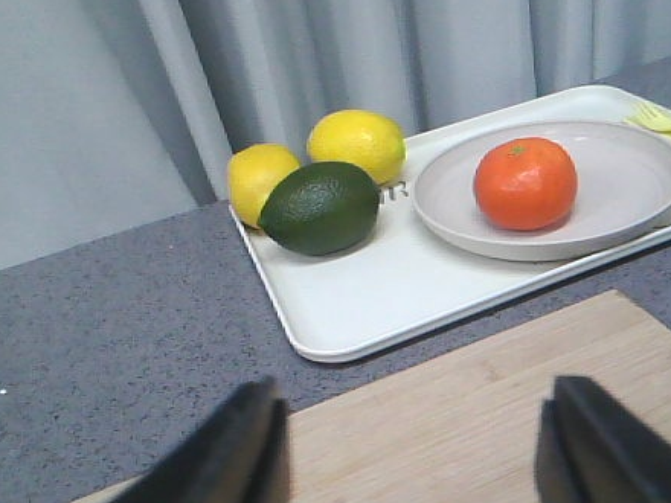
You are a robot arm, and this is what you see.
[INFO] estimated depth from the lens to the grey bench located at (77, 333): 51.4 cm
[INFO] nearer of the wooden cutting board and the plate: the wooden cutting board
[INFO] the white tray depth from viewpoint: 51.0 cm
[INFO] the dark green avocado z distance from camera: 50.9 cm
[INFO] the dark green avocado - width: 7.7 cm
